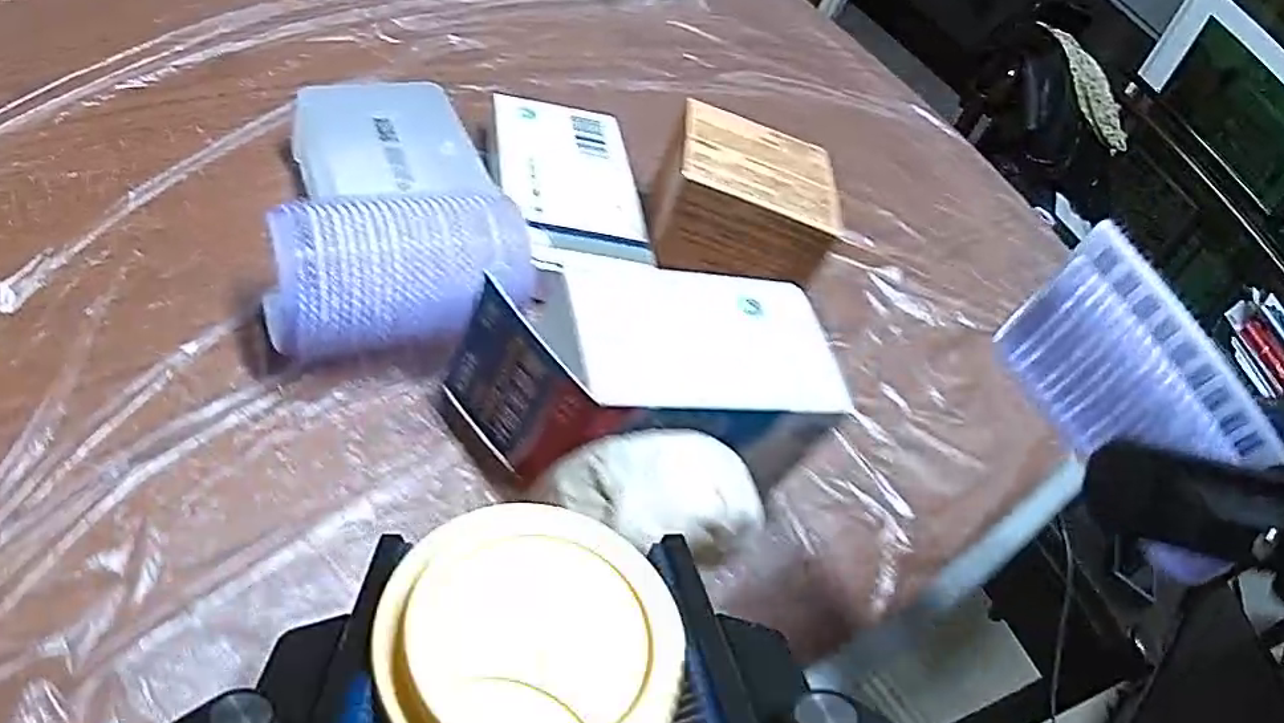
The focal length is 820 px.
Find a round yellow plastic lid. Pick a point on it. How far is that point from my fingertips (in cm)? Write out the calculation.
Where the fingertips would meet: pixel (526, 590), depth ≈ 13.1 cm
Round yellow plastic lid: pixel (525, 654), depth ≈ 8.7 cm
Ahead = object depth - fingertip depth = 8.7 - 13.1 = -4.4 cm
Right of the fingertips ≈ 0.0 cm
Down from the fingertips ≈ -0.4 cm
Total distance = √(ahead² + right² + down²) = √((-4.4)² + 0.0² + (-0.4)²) = 4.4 cm
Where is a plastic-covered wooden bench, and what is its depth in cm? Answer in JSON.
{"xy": [8, 324], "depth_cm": 20.2}
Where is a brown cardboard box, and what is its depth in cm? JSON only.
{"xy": [747, 190], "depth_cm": 25.4}
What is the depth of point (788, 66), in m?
0.45
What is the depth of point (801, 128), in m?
0.40
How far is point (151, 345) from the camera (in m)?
0.21
